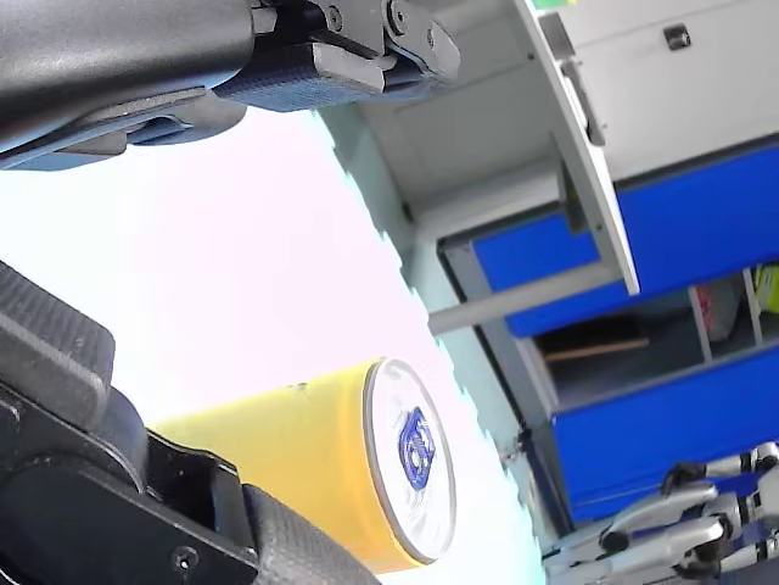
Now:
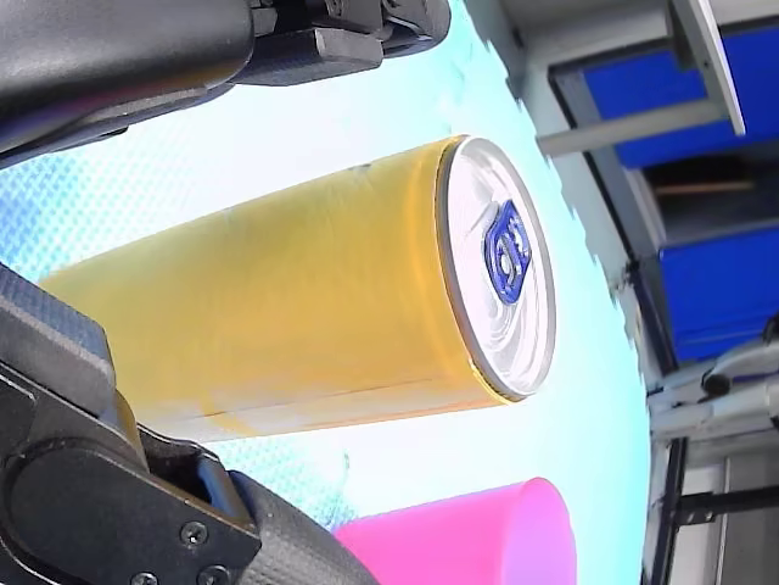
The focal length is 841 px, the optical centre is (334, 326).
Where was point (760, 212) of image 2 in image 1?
[656, 368]
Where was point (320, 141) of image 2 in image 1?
[237, 343]
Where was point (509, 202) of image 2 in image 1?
[416, 408]
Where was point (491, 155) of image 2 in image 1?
[401, 369]
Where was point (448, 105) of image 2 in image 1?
[347, 301]
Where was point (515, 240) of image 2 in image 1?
[422, 439]
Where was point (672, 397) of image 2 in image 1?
[569, 558]
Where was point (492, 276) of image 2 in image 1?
[405, 469]
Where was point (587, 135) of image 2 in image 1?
[477, 309]
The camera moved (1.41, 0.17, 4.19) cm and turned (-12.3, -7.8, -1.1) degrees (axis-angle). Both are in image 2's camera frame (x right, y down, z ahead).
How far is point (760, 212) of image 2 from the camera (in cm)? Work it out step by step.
In image 1: (656, 368)
Lens distortion: too large to triangulate
Depth by eye ~ 284.2 cm
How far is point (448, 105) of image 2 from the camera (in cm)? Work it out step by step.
In image 1: (347, 301)
Lens distortion: too large to triangulate
Depth by eye ~ 47.2 cm
